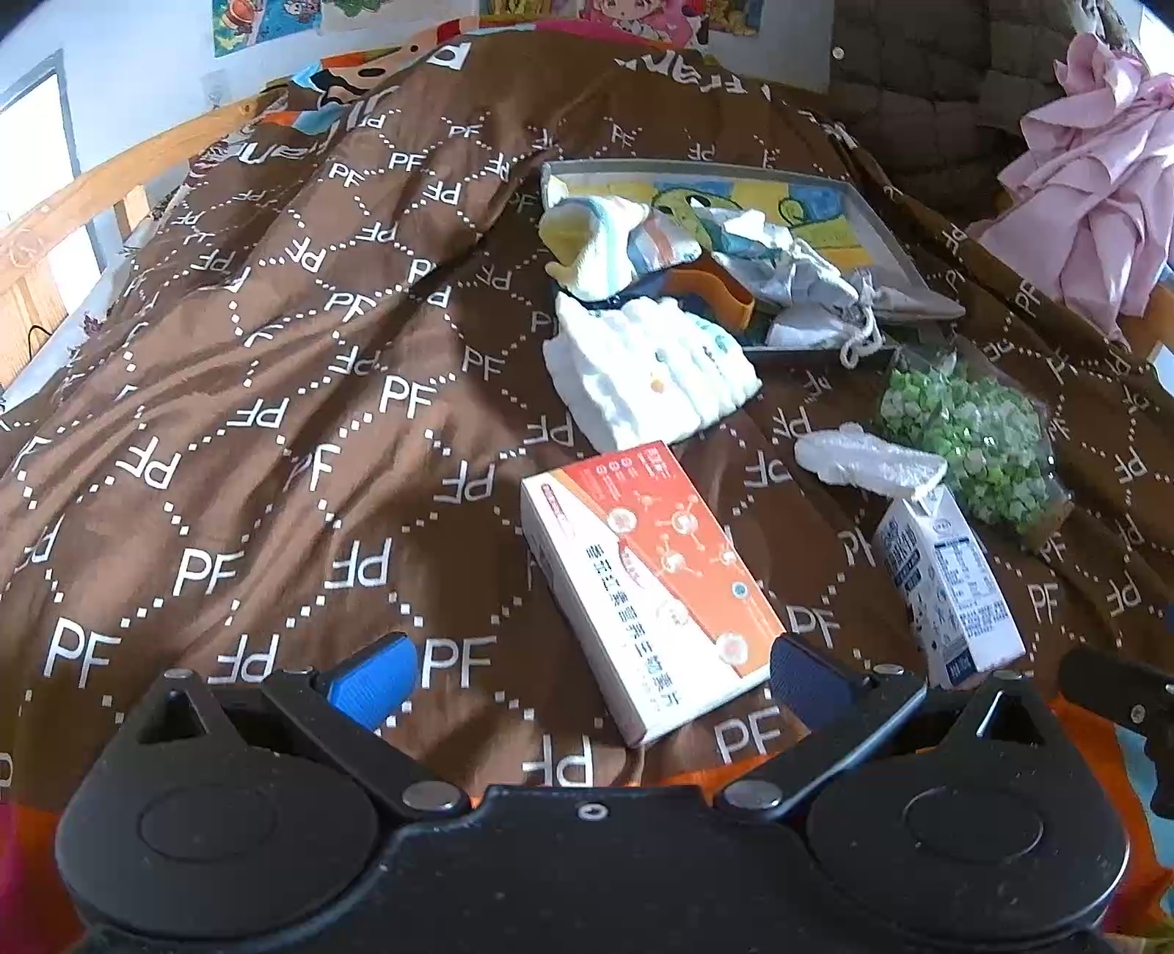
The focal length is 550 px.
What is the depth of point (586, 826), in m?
0.06
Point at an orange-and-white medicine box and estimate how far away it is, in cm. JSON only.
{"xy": [654, 588], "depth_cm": 23.6}
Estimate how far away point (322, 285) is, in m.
0.34
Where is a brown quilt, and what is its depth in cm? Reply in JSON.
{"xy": [257, 412], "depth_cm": 27.9}
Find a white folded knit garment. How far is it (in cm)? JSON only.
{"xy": [650, 379], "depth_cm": 34.5}
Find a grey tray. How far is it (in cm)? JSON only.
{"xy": [892, 243], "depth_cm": 47.5}
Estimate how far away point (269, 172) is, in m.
0.50
